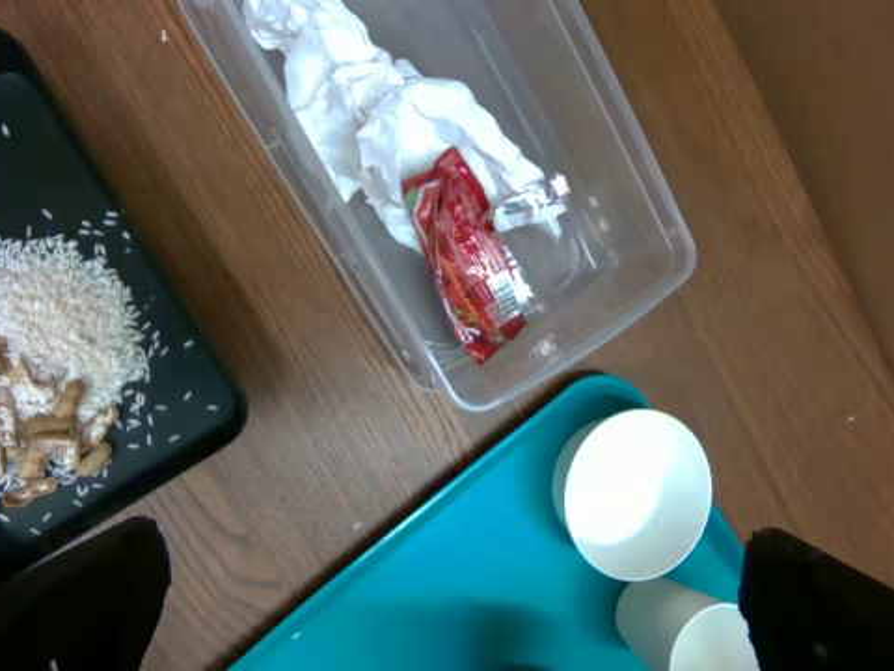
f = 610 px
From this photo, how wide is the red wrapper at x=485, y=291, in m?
0.050 m

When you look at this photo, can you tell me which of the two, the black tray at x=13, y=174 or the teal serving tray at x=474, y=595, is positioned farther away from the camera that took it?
the teal serving tray

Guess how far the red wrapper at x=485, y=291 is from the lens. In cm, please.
41.2 cm

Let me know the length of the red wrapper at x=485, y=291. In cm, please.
12.7 cm

